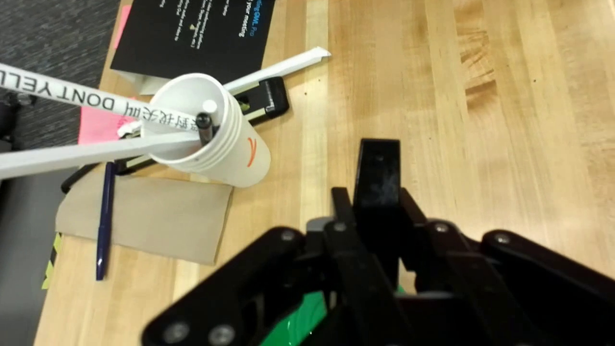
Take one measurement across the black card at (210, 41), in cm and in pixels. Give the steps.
True span: about 17.3 cm
Opposite edges: (120, 41), (265, 41)
Span in the image = 265 - 120 = 145 px
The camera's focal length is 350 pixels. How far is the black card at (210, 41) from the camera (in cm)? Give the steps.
Distance = focal length * true span / span in the image = 350 * 17.3 / 145 = 41.8 cm
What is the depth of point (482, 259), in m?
0.101
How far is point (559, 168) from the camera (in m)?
0.285
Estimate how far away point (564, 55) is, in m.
0.313
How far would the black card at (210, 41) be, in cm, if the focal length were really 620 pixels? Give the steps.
Distance = focal length * true span / span in the image = 620 * 17.3 / 145 = 74.0 cm
